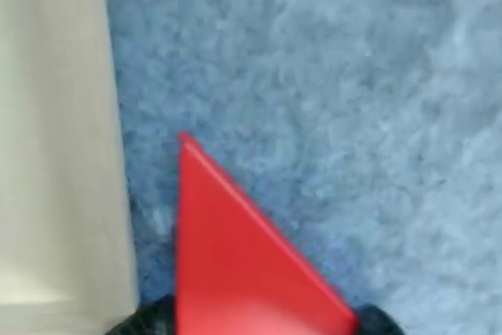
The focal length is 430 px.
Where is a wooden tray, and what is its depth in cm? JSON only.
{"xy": [13, 265], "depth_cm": 11.1}
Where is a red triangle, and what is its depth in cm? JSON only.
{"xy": [260, 317], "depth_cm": 10.9}
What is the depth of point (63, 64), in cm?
9.0
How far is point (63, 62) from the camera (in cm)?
9.0
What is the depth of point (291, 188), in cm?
10.3
